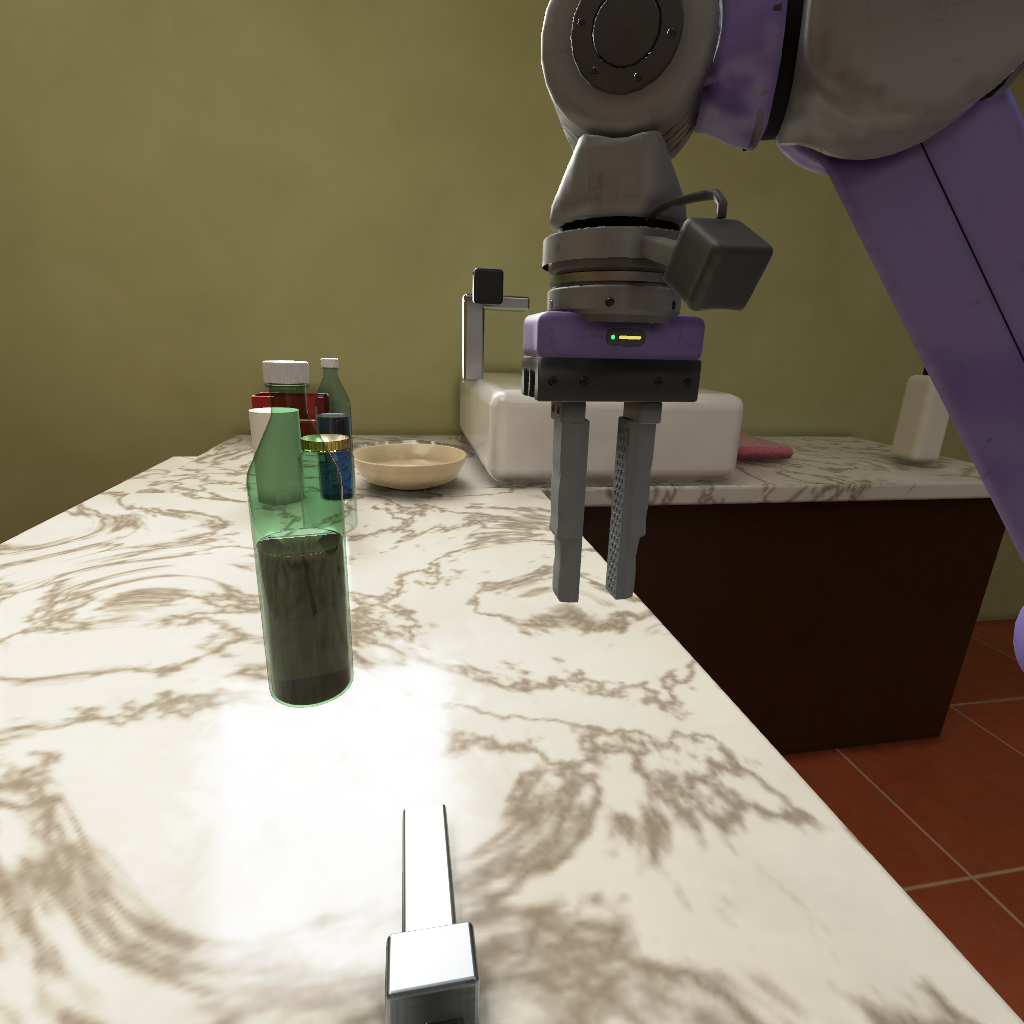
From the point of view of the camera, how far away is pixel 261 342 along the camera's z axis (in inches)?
68.93

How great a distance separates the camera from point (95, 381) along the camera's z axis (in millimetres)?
1698

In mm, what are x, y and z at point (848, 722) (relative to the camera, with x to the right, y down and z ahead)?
(1077, 674, 1754)

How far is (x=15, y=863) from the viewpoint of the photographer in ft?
1.12

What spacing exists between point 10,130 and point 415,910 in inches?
85.15

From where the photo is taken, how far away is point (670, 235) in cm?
23.1

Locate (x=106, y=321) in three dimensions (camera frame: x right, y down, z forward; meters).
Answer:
(-1.226, -0.576, 1.657)

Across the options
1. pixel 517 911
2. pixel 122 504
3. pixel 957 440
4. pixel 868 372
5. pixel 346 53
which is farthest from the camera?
pixel 957 440

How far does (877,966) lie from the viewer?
30.0 cm

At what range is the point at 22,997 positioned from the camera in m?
0.27

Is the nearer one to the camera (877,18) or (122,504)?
(877,18)

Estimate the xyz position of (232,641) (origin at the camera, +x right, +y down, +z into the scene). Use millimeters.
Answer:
(-304, 141, 596)

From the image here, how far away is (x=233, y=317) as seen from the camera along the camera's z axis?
1716mm

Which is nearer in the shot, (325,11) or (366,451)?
(366,451)

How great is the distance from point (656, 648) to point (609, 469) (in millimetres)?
750

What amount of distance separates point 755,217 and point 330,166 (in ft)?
4.68

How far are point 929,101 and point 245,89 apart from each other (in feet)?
6.38

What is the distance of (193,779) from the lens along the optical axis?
41.0cm

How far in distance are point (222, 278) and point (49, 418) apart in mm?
697

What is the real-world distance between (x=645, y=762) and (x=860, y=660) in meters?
1.59

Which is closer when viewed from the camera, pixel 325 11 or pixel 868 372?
pixel 325 11

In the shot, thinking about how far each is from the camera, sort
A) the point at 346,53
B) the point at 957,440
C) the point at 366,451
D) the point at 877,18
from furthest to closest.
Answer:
1. the point at 957,440
2. the point at 346,53
3. the point at 366,451
4. the point at 877,18

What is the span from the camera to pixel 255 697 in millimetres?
505
